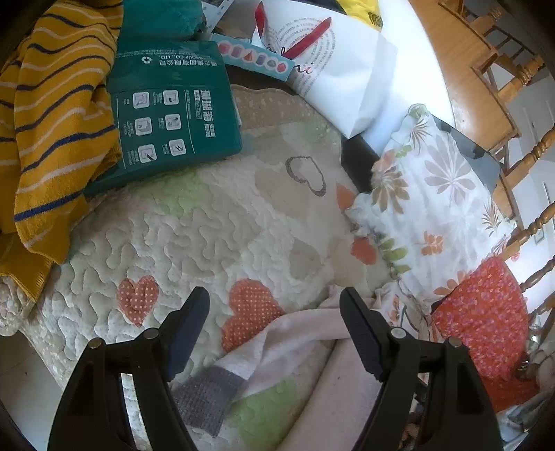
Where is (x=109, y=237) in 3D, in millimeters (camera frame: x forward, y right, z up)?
(163, -162, -5)

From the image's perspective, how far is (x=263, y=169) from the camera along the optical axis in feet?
1.154

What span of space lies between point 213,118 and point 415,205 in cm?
47.5

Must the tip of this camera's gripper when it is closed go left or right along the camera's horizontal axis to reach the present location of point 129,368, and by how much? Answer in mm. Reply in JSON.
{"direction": "left", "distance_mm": 54}

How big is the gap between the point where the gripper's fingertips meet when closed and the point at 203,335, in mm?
111

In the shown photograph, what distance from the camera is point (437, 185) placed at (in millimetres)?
412

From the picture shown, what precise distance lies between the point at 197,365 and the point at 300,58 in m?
0.576

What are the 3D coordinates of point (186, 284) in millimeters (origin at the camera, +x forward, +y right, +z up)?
(196, -89, -52)

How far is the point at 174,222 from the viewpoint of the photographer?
21.6 cm

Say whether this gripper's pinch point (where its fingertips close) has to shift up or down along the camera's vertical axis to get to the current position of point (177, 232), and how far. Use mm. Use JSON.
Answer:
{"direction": "up", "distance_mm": 34}

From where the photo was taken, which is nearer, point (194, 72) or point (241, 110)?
point (194, 72)

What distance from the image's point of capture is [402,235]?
0.454m

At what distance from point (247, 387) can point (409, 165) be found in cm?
56.3

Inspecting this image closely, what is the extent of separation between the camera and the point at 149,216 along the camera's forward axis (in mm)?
200

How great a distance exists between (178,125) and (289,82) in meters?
0.349

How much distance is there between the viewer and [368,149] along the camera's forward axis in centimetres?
57.0

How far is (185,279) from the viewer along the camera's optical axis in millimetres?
197

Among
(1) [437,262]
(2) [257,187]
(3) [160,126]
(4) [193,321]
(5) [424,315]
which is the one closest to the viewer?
(4) [193,321]

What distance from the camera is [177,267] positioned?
0.646 feet

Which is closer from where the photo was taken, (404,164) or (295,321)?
(295,321)

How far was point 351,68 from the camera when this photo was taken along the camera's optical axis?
376 mm

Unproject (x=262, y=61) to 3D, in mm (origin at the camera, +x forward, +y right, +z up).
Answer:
(334, -27, 349)

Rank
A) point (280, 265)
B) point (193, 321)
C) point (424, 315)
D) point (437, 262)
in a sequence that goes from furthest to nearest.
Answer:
point (424, 315) → point (437, 262) → point (280, 265) → point (193, 321)

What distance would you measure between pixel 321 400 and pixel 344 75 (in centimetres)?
64.2

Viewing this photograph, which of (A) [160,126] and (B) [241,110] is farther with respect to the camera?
(B) [241,110]

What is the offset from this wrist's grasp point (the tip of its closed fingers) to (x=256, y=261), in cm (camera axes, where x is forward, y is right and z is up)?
(13.6, -2.3, -0.2)
